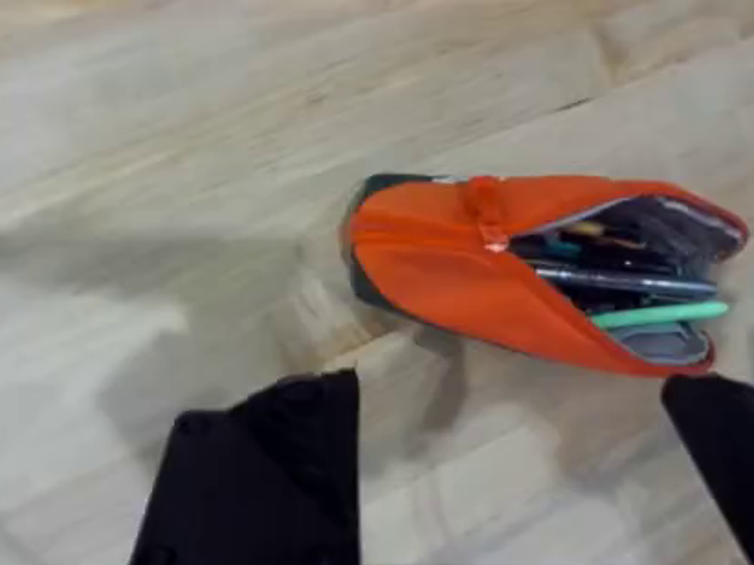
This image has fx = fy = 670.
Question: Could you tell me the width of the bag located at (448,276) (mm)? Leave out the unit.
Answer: 94

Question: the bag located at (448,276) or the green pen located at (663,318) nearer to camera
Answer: bag

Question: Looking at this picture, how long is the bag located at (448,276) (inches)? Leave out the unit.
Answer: 9.1

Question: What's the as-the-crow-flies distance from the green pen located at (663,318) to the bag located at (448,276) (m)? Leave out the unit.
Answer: 0.154

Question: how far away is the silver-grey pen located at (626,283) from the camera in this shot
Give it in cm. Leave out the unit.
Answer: 40.0

